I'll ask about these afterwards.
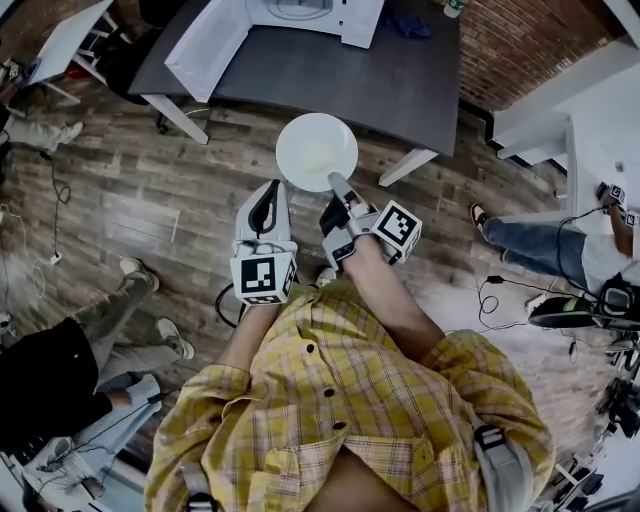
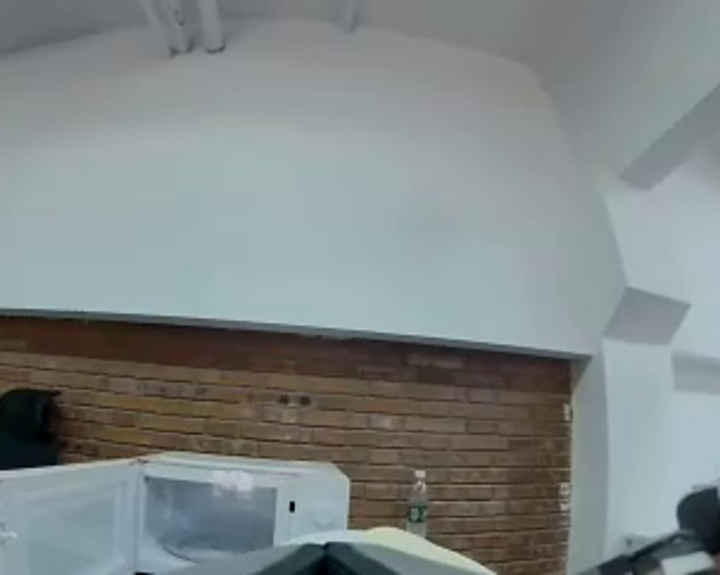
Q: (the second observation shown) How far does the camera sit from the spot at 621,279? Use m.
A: around 1.21 m
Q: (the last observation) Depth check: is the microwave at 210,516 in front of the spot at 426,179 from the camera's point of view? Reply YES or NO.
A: YES
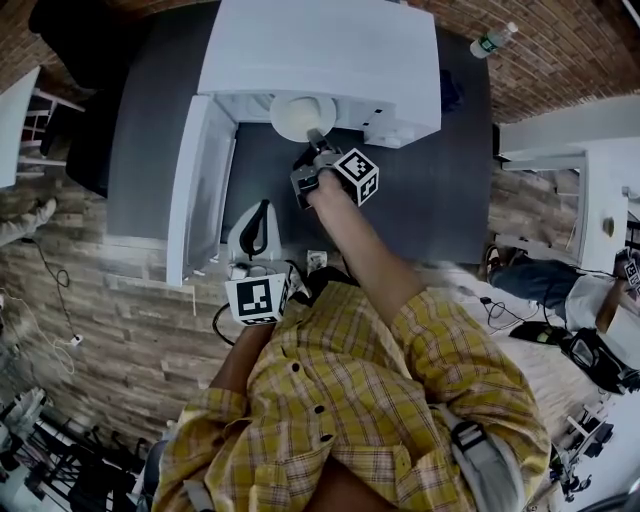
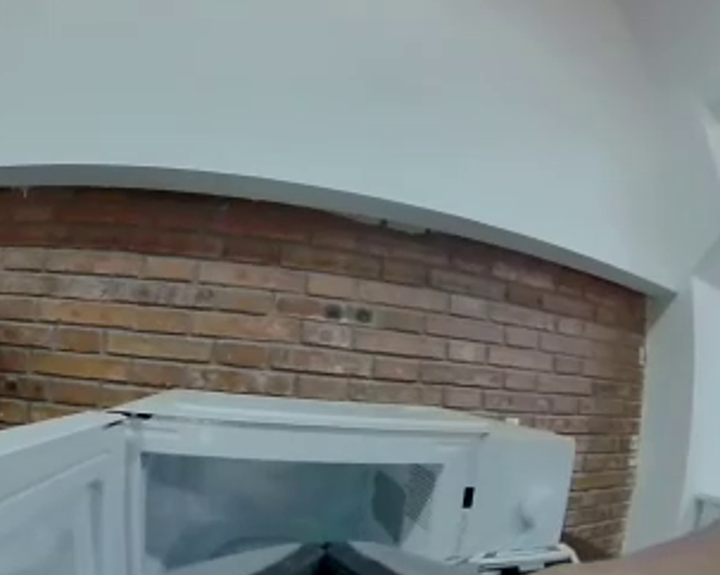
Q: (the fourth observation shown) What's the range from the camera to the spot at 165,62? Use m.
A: around 0.72 m
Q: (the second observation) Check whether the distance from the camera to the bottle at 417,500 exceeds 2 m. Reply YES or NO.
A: NO
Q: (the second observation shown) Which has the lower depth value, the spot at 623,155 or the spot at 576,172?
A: the spot at 623,155
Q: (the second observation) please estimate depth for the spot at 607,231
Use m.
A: around 1.33 m
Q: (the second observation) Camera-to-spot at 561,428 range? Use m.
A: around 1.28 m
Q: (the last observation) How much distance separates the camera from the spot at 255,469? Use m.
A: around 0.51 m
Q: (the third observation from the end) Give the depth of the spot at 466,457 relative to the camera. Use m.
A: around 1.18 m
